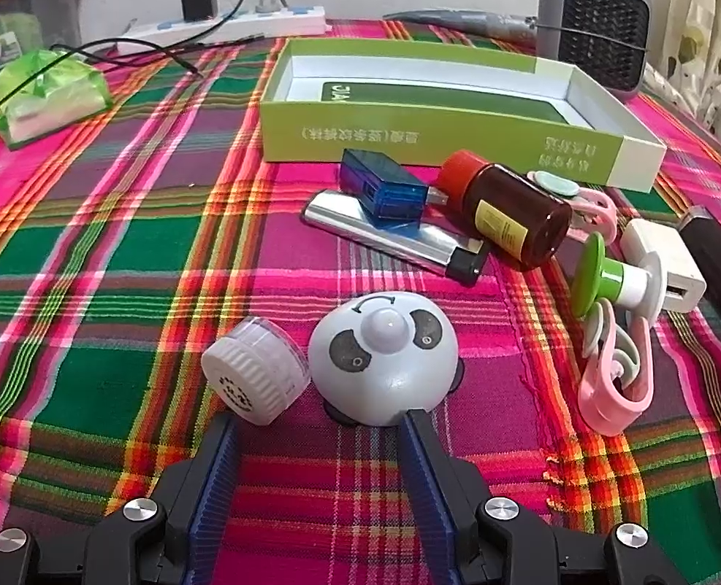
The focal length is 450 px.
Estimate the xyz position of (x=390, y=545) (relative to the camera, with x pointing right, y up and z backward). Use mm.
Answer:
(9, -64, -102)

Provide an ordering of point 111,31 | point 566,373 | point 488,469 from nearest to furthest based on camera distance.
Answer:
1. point 488,469
2. point 566,373
3. point 111,31

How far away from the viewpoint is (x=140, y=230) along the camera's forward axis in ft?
0.620

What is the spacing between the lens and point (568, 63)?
0.346 m

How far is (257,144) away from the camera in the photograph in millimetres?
248

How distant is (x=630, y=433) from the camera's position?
127 millimetres

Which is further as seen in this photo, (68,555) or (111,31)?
(111,31)

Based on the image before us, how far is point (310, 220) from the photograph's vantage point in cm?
18.9

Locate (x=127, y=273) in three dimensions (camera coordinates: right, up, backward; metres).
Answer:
(-0.096, 0.009, -0.169)

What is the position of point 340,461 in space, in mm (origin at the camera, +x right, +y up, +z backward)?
(-5, -47, -119)

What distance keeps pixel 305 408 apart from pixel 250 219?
0.099m

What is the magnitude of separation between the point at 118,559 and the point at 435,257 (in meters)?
0.146

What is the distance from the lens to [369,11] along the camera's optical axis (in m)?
0.635

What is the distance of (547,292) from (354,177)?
0.097 m

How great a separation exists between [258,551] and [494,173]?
6.31 inches

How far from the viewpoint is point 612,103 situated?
0.894ft

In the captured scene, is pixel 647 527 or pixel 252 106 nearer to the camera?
pixel 647 527

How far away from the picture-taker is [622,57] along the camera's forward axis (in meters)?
0.330

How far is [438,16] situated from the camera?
20.51 inches

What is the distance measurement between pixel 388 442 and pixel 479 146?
0.545ft

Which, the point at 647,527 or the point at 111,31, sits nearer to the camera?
the point at 647,527

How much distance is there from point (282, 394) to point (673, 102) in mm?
745

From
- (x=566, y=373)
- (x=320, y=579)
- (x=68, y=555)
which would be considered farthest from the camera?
(x=566, y=373)
